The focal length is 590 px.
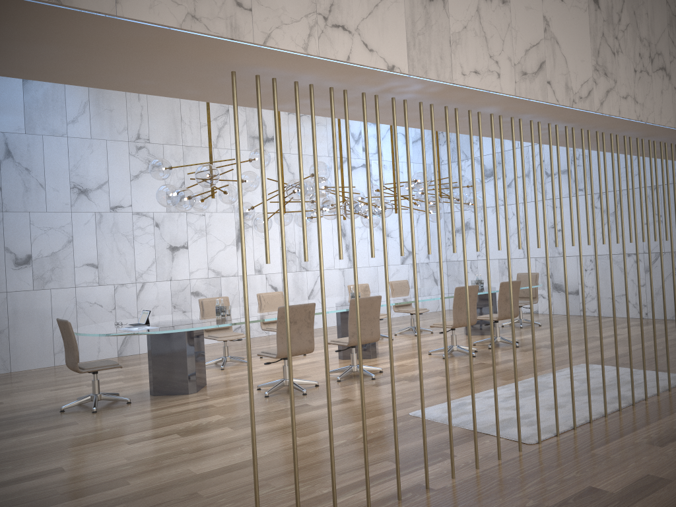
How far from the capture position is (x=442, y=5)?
11.6 ft

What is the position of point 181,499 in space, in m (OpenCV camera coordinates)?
(-0.99, 1.57, 3.73)

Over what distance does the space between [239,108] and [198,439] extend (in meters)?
8.08

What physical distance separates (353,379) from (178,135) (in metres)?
6.17

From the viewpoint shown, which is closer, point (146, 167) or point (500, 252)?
point (146, 167)

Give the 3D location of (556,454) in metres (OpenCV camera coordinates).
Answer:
(1.55, 1.42, 4.15)

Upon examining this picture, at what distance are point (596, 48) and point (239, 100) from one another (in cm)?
288

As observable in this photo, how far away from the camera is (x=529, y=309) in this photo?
13.2m

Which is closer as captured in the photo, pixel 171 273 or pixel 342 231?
pixel 171 273

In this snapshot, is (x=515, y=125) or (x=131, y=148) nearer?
(x=515, y=125)

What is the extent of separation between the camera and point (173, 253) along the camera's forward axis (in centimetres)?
1074

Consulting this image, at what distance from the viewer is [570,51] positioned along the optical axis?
4370 mm

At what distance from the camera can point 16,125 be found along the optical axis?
927 cm

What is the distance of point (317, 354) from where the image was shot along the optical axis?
918 centimetres

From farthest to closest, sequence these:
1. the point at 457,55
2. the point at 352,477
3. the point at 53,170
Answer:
1. the point at 53,170
2. the point at 352,477
3. the point at 457,55

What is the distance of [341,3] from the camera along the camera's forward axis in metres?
3.06

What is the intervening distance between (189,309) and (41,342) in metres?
2.52

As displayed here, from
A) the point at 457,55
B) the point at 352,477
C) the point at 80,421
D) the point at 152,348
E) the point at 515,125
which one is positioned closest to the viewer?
the point at 457,55

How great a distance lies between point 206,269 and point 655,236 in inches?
307

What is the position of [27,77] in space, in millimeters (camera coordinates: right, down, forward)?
(-1607, -910, 3028)

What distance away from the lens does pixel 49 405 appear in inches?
261

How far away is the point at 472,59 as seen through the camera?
145 inches

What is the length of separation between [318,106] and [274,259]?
8.26 m
